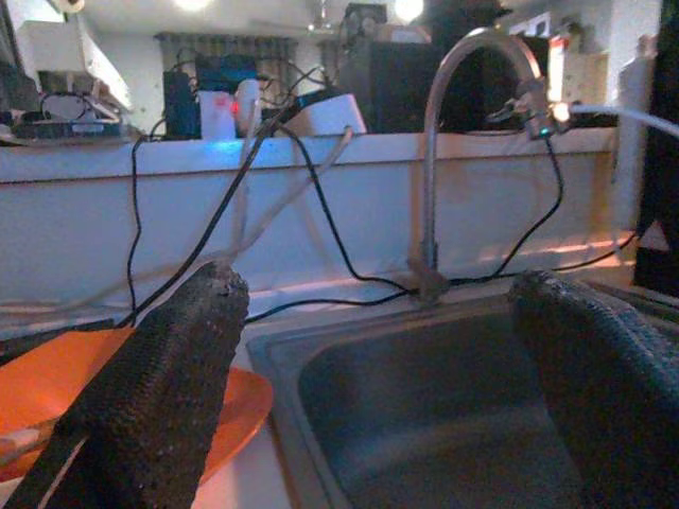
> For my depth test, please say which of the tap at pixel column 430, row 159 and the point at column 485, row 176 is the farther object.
point at column 485, row 176
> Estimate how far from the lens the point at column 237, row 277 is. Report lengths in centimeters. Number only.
9.7
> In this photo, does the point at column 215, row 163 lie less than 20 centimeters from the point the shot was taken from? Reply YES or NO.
NO.
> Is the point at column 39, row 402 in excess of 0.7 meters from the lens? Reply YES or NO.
NO.
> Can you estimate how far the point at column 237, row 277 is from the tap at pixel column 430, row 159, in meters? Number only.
0.472
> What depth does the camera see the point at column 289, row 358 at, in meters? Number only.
0.454
